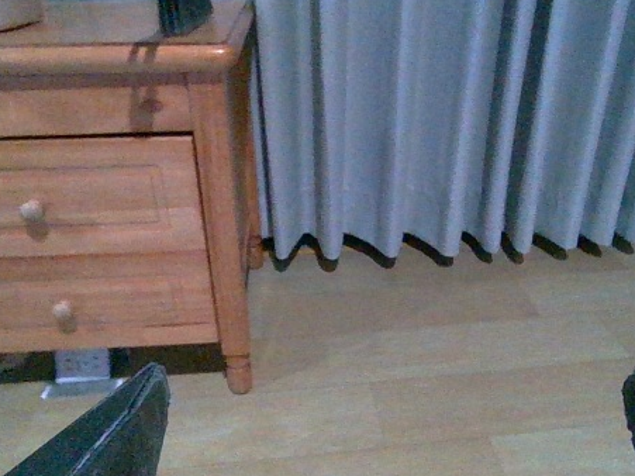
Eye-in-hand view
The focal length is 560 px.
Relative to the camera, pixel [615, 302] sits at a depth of 41.4in.
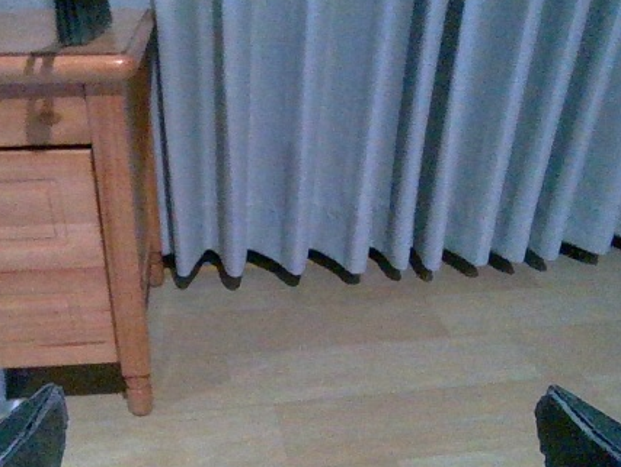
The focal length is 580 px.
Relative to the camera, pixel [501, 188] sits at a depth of 43.2in.
